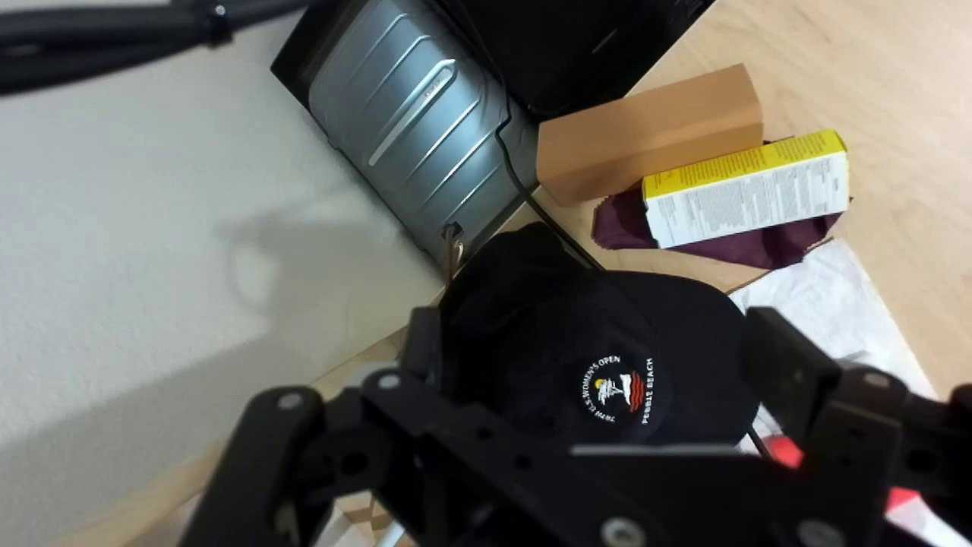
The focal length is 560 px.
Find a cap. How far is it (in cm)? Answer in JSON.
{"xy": [599, 339], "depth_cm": 41.3}
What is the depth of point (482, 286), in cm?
42.5
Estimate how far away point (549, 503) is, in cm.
7.4
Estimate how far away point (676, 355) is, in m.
0.431
